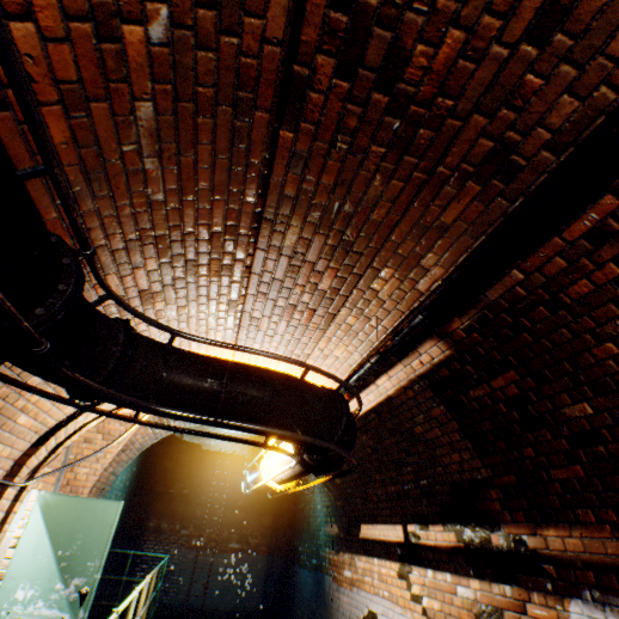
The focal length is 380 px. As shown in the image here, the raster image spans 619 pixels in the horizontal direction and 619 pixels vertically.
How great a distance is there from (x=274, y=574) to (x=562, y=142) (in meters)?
12.3

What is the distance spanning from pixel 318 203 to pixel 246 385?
1.23 meters

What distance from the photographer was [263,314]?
3.55m

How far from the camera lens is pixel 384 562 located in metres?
5.15

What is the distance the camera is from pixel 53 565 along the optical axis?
449 cm

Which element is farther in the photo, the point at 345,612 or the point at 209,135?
the point at 345,612

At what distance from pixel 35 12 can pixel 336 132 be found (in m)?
1.22

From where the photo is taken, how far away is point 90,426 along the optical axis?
4203 millimetres

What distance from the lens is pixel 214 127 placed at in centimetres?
201

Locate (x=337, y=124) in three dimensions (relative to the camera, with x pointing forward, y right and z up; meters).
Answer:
(1.89, 0.14, 0.88)

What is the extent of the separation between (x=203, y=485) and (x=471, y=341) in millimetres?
10805

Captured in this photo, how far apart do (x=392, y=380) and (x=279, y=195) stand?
7.94 feet

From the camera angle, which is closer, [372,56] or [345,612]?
[372,56]

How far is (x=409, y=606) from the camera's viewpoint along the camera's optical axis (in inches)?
172

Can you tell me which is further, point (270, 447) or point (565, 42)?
point (270, 447)

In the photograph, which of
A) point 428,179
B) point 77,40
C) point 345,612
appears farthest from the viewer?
point 345,612

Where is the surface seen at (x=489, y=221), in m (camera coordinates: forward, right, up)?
(2.25, 1.05, 0.51)

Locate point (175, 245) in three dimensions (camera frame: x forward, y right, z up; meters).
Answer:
(2.73, -0.95, 0.44)

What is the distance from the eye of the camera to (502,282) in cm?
247

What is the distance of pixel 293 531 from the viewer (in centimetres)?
1064

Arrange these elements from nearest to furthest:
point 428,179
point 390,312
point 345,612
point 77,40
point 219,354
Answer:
point 77,40
point 428,179
point 390,312
point 219,354
point 345,612

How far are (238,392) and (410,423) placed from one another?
2399 millimetres

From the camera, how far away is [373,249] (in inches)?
103
